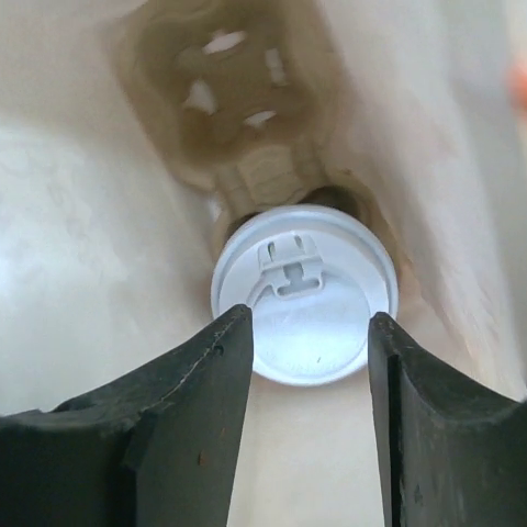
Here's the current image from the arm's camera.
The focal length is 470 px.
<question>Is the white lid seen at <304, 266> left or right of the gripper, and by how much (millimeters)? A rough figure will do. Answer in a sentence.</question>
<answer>It comes to 3 mm left.</answer>
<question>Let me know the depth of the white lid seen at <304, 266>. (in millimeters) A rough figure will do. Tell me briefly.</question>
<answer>174 mm from the camera.</answer>
